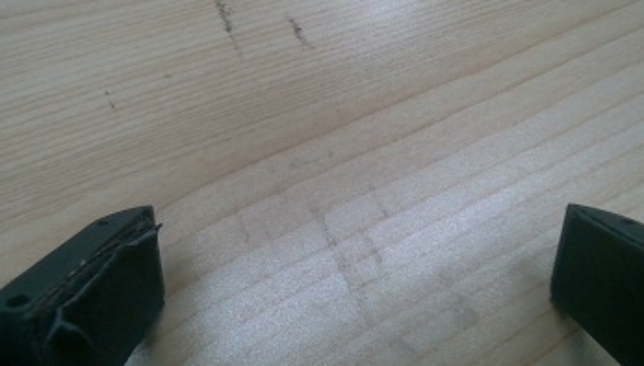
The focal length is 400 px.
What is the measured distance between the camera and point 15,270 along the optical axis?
0.097 meters

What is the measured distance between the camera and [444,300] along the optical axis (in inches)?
3.74

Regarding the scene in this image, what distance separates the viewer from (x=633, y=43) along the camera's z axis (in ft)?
0.445

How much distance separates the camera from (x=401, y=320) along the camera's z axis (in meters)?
0.093

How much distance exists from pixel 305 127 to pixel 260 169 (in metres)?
0.019

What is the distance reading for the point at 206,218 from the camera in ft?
0.341

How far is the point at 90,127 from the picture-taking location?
0.117 metres

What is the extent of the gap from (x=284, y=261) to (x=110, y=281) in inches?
1.66

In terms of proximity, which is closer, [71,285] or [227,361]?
[71,285]

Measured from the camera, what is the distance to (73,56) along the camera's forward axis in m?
0.130

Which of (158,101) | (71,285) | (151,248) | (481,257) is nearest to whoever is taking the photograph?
(71,285)

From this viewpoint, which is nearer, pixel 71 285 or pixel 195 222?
pixel 71 285

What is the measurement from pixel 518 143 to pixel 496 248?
0.110 feet

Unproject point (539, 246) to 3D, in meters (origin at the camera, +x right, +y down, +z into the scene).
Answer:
(0.055, 0.016, 0.102)

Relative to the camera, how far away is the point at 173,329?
9.1 cm

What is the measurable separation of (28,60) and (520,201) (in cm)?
15.6

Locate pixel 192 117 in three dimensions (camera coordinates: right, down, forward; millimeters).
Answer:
(-39, -19, 119)

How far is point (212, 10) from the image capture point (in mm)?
140

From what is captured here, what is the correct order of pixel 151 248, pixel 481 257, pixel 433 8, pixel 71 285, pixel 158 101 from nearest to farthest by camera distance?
1. pixel 71 285
2. pixel 151 248
3. pixel 481 257
4. pixel 158 101
5. pixel 433 8

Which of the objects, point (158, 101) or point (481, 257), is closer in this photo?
point (481, 257)

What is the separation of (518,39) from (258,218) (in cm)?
10.4

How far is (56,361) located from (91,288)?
11 millimetres

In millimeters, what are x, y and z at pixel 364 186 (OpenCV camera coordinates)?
(11, 1, 109)
